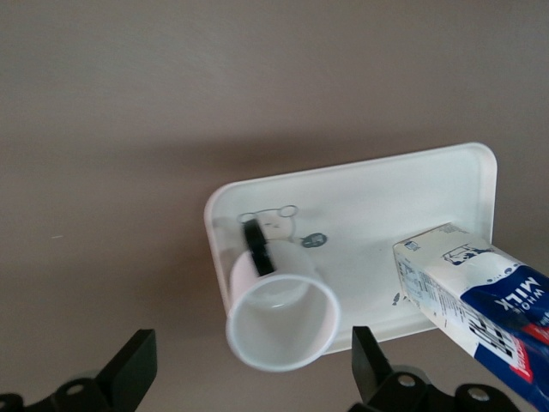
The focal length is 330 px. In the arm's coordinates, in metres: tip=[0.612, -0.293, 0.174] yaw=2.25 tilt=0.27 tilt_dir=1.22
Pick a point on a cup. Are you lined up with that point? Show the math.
Cup: pixel (285, 313)
Going straight down, the gripper lands at: (240, 217)
Error right in the picture ≈ 0.041 m
Error up in the picture ≈ -0.114 m
Picture right, in the arm's axes = (cos(yaw), sin(yaw)) = (cos(2.25), sin(2.25)) = (-0.628, 0.778)
Picture up, in the arm's axes = (-sin(yaw), cos(yaw)) = (-0.778, -0.628)
Move = error right × picture right + error up × picture up = 0.041 × (-0.628, 0.778) + (-0.114) × (-0.778, -0.628) = (0.063, 0.103) m
Target = tip + move = (0.612, -0.293) + (0.063, 0.103) = (0.675, -0.190) m
Length of the move = √(0.063² + 0.103²) = 0.121 m
Lined up (within 0.02 m)? 0.121 ≥ 0.02, so no
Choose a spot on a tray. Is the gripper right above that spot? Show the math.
Tray: pixel (347, 212)
Going straight down, the gripper lands at: (240, 217)
Error right in the picture ≈ 0.111 m
Error up in the picture ≈ -0.003 m
Picture right, in the arm's axes = (cos(yaw), sin(yaw)) = (cos(2.25), sin(2.25)) = (-0.628, 0.778)
Picture up, in the arm's axes = (-sin(yaw), cos(yaw)) = (-0.778, -0.628)
Move = error right × picture right + error up × picture up = 0.111 × (-0.628, 0.778) + (-0.003) × (-0.778, -0.628) = (-0.067, 0.088) m
Target = tip + move = (0.612, -0.293) + (-0.067, 0.088) = (0.545, -0.205) m
Length of the move = √((-0.067)² + 0.088²) = 0.111 m
Lined up (within 0.02 m)? 0.111 ≥ 0.02, so no
